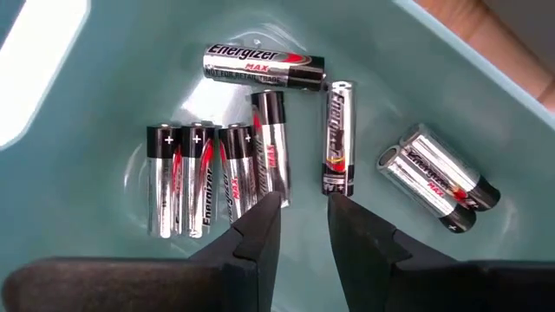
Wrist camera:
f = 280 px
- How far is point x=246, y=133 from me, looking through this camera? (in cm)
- 12.1 centimetres.
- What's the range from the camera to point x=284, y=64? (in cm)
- 11.5 centimetres.
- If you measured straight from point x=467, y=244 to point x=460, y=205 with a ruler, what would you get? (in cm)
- 3.0 centimetres.
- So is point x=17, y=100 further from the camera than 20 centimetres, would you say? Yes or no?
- No.
